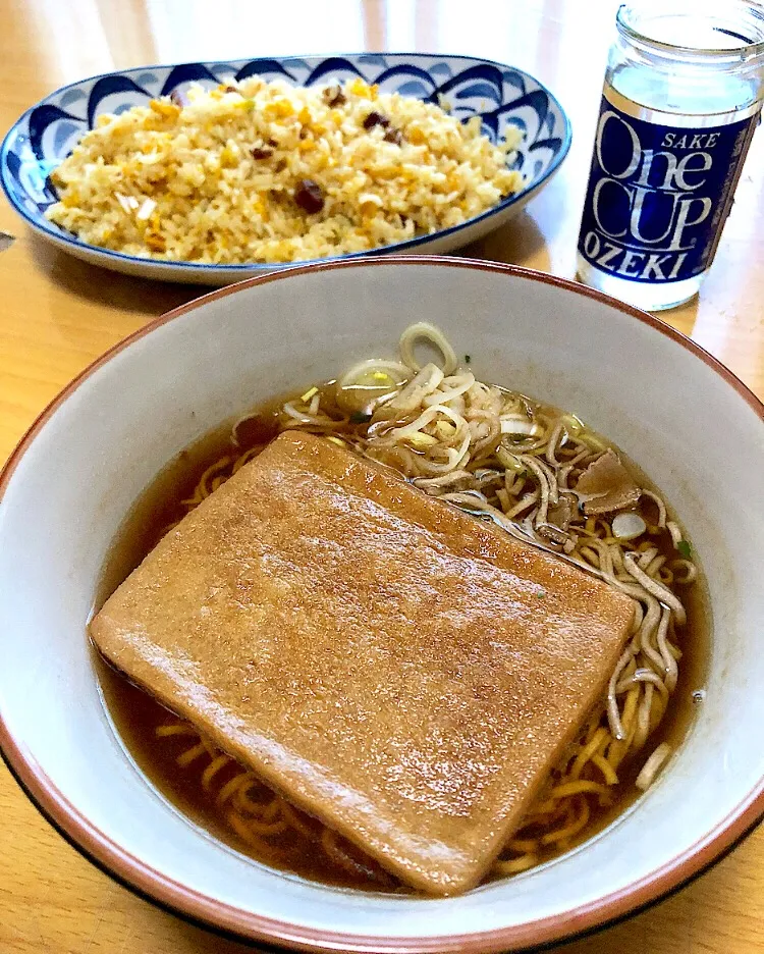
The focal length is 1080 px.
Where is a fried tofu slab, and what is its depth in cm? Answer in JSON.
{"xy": [371, 651], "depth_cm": 23.0}
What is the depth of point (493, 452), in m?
0.287
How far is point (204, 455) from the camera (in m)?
0.283
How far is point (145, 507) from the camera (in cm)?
26.9
